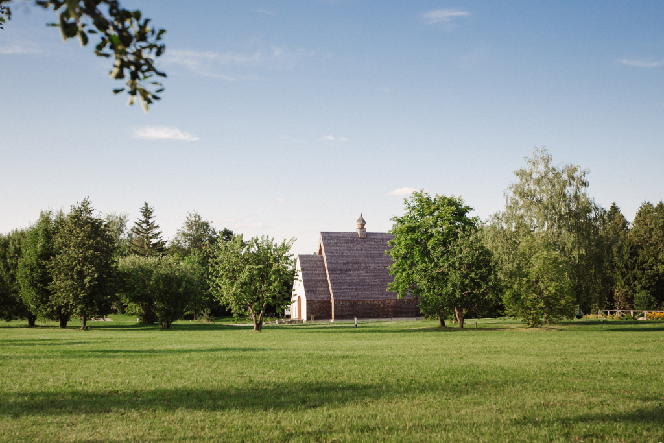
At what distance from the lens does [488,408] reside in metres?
9.12

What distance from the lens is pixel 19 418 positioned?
27.7ft

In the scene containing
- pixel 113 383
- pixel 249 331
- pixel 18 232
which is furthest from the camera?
pixel 18 232

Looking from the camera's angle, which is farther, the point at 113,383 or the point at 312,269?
the point at 312,269

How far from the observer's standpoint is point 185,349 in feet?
66.7

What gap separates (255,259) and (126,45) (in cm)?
3343

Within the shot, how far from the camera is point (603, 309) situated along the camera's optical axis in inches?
2286

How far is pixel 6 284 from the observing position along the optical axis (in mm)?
42969

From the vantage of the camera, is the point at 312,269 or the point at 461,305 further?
the point at 312,269

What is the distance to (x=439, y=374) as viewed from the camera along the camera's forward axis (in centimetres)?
1299

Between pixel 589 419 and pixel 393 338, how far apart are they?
19.3m

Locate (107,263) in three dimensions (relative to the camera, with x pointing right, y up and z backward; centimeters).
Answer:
(-1789, -330, -4000)

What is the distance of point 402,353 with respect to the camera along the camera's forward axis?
61.5ft

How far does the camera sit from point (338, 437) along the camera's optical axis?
732cm

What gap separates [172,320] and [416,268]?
807 inches

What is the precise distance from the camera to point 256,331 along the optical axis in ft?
119

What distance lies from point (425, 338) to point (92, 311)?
26.7 metres

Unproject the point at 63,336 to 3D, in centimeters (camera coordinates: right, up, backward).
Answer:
(-1641, -701, -3067)

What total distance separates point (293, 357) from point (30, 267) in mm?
33039

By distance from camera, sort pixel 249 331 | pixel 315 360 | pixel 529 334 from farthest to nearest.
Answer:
pixel 249 331
pixel 529 334
pixel 315 360

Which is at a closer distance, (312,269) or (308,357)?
(308,357)

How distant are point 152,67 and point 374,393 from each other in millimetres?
8498

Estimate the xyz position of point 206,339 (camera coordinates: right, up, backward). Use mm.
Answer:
(-6742, -6342, -27000)
